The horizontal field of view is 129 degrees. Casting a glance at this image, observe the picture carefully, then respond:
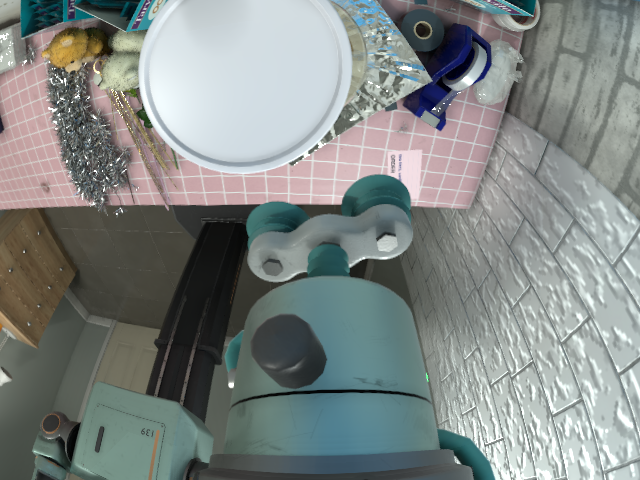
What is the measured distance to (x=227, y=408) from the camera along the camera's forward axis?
2.024m

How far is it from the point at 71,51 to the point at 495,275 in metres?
0.940

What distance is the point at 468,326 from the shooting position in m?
0.627

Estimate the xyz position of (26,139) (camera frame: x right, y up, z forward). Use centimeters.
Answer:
(-83.5, 28.6, 45.8)

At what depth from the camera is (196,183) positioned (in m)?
0.602

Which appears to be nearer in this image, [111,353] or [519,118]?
[519,118]

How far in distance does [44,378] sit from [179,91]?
329.2 centimetres

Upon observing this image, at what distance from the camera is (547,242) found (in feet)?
1.251

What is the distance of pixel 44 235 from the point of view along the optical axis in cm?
148.9

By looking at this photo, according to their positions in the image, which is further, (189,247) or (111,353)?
(111,353)

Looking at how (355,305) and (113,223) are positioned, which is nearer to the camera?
(355,305)

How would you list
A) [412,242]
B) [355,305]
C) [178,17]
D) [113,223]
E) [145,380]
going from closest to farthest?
[355,305] < [178,17] < [412,242] < [113,223] < [145,380]

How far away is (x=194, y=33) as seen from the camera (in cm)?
11.0

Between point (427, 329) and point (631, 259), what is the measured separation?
0.726 m

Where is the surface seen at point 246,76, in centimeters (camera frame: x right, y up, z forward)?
(-3.8, 8.5, 12.8)

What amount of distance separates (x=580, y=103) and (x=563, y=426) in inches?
20.19

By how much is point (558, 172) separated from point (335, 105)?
17.59 inches

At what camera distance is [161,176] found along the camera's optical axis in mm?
585

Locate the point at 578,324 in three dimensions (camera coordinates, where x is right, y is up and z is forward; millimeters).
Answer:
(393, -129, 291)

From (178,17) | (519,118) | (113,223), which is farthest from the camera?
(113,223)

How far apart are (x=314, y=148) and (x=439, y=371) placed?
2.370ft

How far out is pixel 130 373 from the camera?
6.879 feet

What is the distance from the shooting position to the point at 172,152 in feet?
1.749
